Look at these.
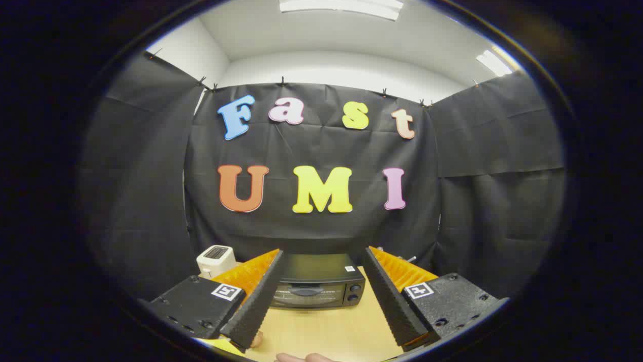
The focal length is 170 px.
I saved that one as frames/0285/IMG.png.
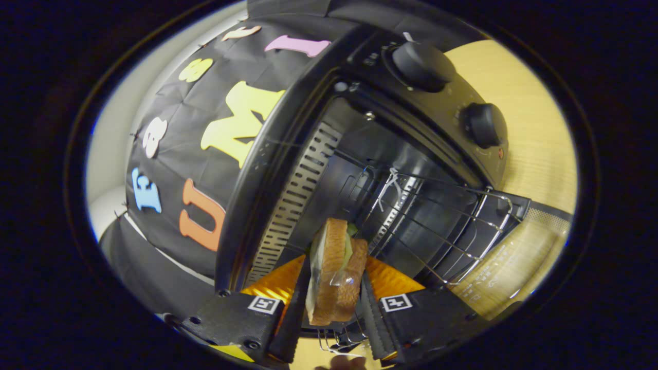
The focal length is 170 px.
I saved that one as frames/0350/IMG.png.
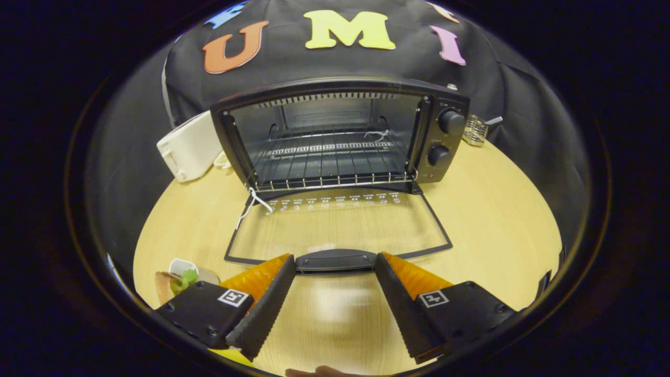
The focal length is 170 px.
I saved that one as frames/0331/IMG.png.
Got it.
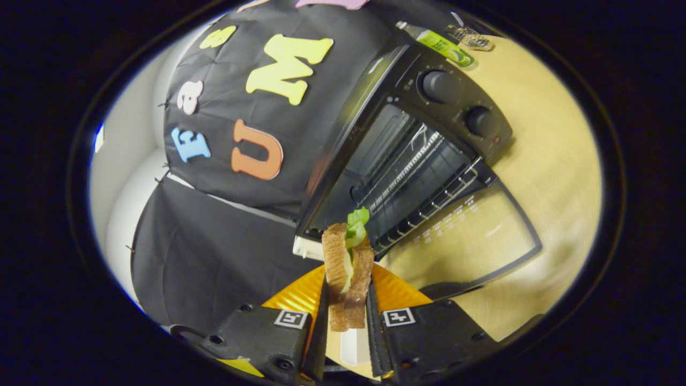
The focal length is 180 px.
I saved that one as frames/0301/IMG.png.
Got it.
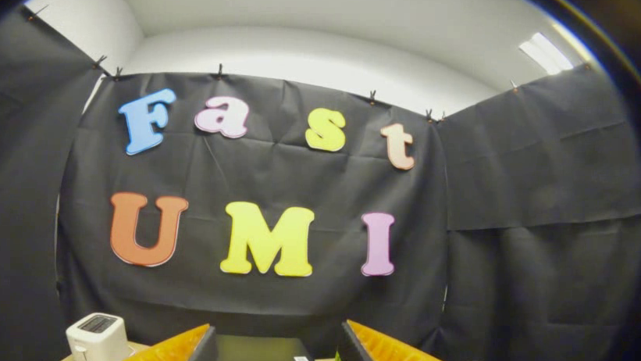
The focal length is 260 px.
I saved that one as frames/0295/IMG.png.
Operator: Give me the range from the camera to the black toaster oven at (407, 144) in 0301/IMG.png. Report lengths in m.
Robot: 0.364 m
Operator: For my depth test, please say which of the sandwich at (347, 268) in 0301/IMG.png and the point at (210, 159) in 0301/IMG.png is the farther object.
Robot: the point at (210, 159) in 0301/IMG.png
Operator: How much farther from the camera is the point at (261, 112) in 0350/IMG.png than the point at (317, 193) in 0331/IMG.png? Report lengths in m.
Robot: 0.213 m
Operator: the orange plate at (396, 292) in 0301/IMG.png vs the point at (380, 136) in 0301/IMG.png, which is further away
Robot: the point at (380, 136) in 0301/IMG.png
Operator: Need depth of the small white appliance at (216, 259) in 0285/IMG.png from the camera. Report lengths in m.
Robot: 0.506 m
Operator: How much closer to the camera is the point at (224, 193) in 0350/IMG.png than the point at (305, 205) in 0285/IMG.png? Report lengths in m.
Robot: 0.404 m
